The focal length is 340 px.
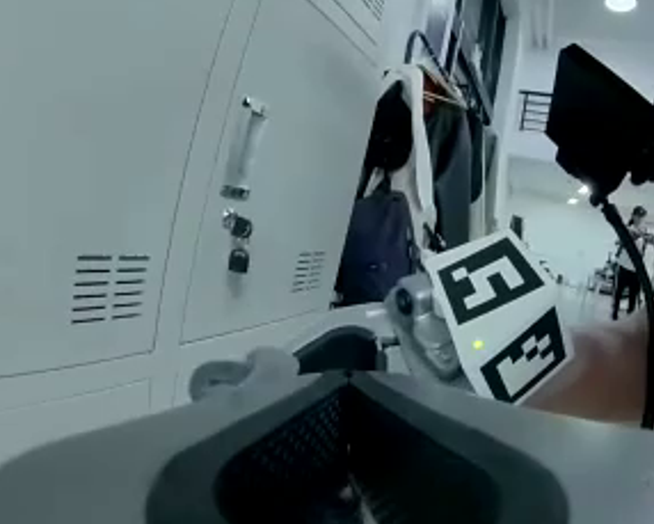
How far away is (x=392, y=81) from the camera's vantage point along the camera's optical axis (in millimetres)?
994

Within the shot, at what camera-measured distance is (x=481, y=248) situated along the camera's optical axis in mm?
220

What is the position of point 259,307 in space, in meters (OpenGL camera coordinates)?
(-0.089, -0.062, -0.460)

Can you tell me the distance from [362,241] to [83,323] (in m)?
0.76

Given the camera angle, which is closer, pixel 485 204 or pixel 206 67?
pixel 206 67

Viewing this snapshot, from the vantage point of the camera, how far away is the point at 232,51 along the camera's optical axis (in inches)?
11.57

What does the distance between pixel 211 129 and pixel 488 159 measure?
1434 mm

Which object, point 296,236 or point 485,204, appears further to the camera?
point 485,204

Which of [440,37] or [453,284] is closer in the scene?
[453,284]

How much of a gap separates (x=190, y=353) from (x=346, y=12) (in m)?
0.48

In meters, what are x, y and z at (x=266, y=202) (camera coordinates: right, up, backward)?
(-0.073, 0.070, -0.408)

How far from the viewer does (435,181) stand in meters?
1.22

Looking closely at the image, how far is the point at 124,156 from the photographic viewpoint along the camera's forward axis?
0.832ft

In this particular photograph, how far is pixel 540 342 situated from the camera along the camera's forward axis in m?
0.17

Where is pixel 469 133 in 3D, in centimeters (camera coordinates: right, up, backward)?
(58.4, 51.3, -127.0)

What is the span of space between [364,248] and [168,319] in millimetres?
665

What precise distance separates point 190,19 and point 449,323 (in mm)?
316

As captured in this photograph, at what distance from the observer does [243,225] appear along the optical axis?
380 millimetres

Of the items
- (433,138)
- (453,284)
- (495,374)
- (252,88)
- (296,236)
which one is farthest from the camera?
(433,138)

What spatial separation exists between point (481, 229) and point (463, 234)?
0.582 feet

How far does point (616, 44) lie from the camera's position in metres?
3.31

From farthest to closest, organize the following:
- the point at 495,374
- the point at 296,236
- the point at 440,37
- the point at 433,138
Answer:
the point at 440,37 > the point at 433,138 > the point at 296,236 > the point at 495,374

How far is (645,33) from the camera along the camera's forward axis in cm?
295.9
